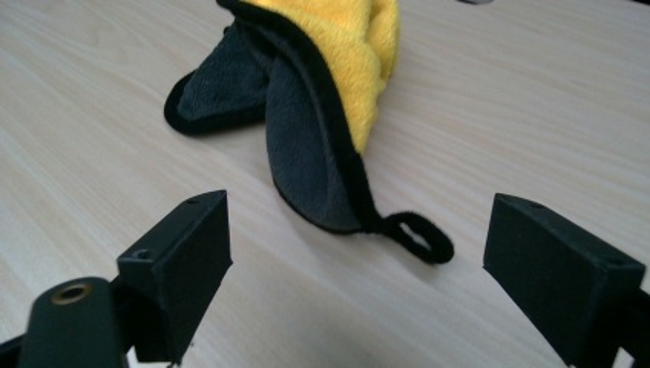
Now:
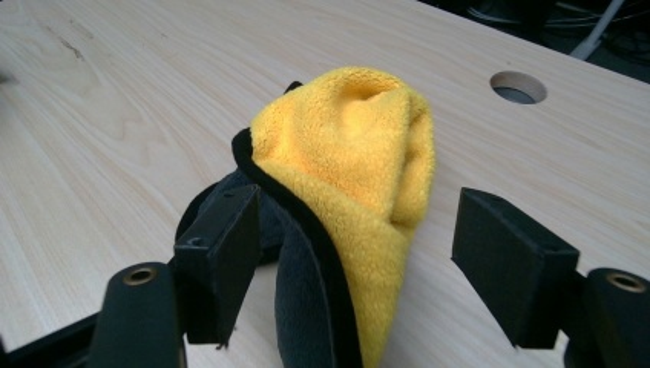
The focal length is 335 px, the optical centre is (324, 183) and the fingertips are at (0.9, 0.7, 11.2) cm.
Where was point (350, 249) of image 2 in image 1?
[332, 60]
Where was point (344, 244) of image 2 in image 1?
[327, 57]
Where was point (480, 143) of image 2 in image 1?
[438, 33]
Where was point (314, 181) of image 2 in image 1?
[295, 11]
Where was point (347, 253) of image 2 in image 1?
[330, 65]
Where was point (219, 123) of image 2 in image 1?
[194, 28]
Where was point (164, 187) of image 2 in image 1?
[146, 79]
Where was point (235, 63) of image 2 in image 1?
out of view
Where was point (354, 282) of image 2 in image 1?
[339, 87]
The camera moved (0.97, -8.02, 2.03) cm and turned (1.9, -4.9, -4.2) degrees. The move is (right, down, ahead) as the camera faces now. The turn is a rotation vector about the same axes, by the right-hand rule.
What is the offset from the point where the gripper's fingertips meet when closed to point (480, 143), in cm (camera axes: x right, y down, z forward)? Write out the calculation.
Match in image 1: (438, 33)
Lens distortion: small
With the camera's turn undone = (438, 33) rotated by (-1.9, 4.9, 4.2) degrees = (480, 51)
Shift in y = 51 − 143 = -92 px
Pixels from centre = 51 − 183 = -132 px
Depth = (focal length × move down − pixels from centre × move ahead) / shift = (335 × (-8.02) − (-132) × 2.03) / (-92) = (-2686.7 − (-267.96)) / (-92) = -2418.74 / (-92) = 26.3 cm
Right of the camera ≈ 12.4 cm
Down from the camera ≈ -3.2 cm
From the fingertips = (right, down, depth) − fingertips = (12.4, -3.2, 26.3) − (0.9, 0.7, 11.2) = (11.5, -3.9, 15.1) cm
Between the fingers? no
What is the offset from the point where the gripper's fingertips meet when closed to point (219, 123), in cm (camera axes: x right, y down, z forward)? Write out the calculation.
Match in image 1: (194, 28)
Lens distortion: small
With the camera's turn undone = (194, 28) rotated by (-1.9, 4.9, 4.2) degrees = (238, 38)
Shift in y = 38 − 123 = -85 px
Pixels from centre = 38 − 183 = -145 px
Depth = (focal length × move down − pixels from centre × move ahead) / shift = (335 × (-8.02) − (-145) × 2.03) / (-85) = (-2686.7 − (-294.35)) / (-85) = -2392.35 / (-85) = 28.1 cm
Right of the camera = (x − centre x) × depth / focal length = (219 − 324) × 28.1 / 335 = -8.8 cm
Down from the camera = (y − centre y) × depth / focal length = (123 − 183) × 28.1 / 335 = -5.0 cm
From the fingertips = (right, down, depth) − fingertips = (-8.8, -5.0, 28.1) − (0.9, 0.7, 11.2) = (-9.7, -5.7, 16.9) cm
Between the fingers? no
